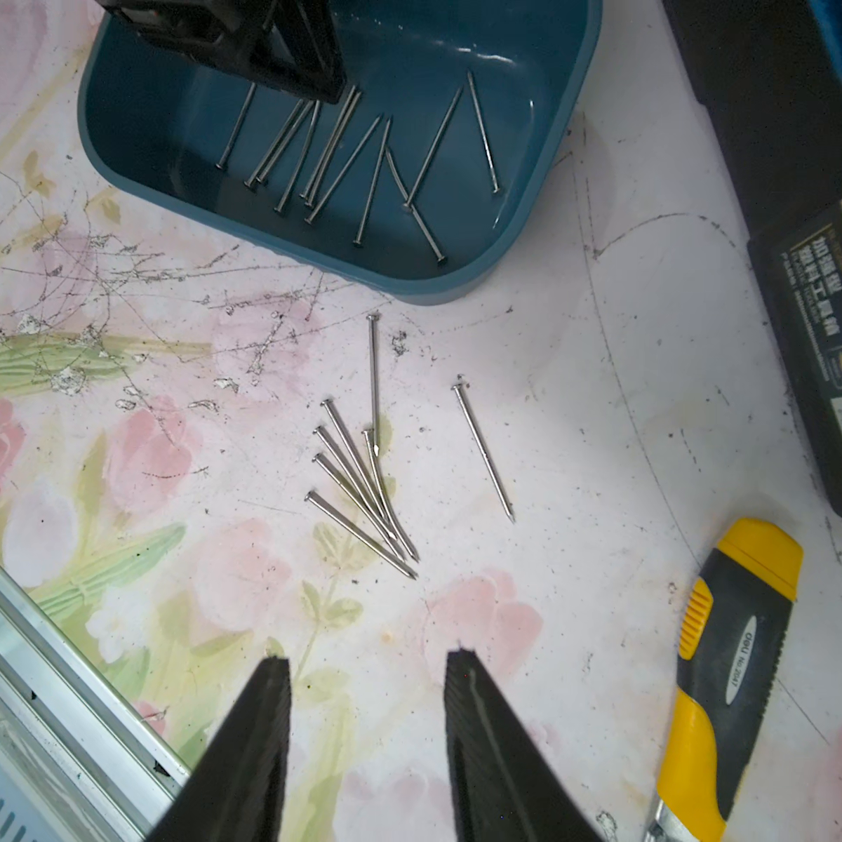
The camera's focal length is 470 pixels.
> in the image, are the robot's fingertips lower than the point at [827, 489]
Yes
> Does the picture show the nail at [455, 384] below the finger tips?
No
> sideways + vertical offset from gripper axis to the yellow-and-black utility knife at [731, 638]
Right by 161 mm / down by 88 mm
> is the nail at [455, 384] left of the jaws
No
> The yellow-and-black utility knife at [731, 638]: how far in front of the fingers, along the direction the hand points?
82 mm
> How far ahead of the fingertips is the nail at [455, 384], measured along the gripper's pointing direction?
179 mm
